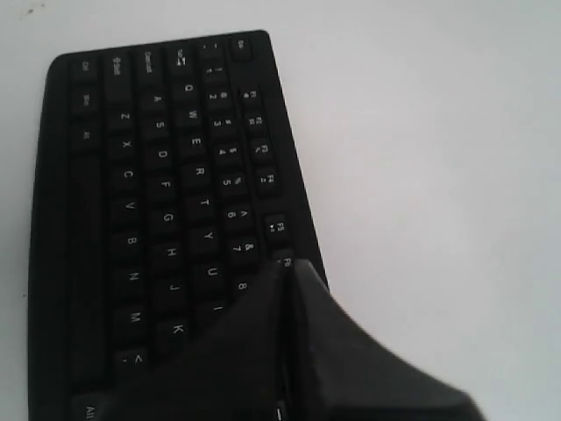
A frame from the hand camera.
The surface at 160,194 — depth?

about 0.232 m

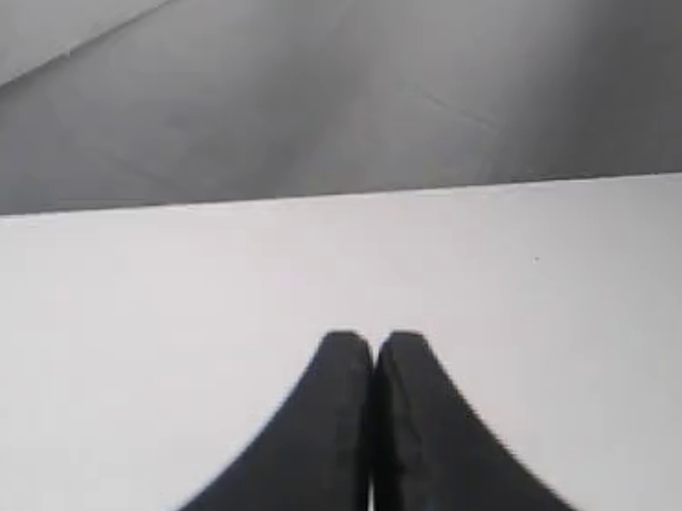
The surface at 368,74 — depth?

about 0.932 m

